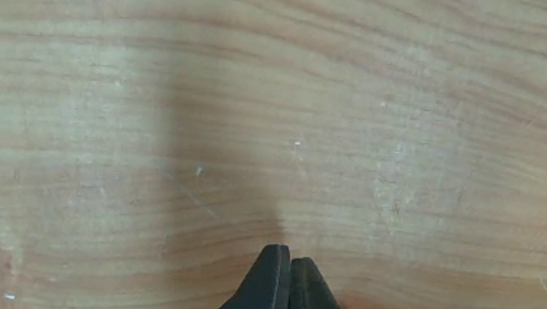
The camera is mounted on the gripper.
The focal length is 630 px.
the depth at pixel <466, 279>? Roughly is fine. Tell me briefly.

About 7 inches from the camera.

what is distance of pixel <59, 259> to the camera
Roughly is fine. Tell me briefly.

Approximately 6 inches.

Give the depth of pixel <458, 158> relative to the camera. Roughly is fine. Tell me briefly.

Maybe 6 inches.

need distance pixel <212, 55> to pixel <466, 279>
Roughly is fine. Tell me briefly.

I get 4 inches.

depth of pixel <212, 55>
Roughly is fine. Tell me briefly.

Roughly 6 inches.

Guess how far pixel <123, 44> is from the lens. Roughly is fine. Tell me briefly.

The camera is 6 inches from pixel <123, 44>.

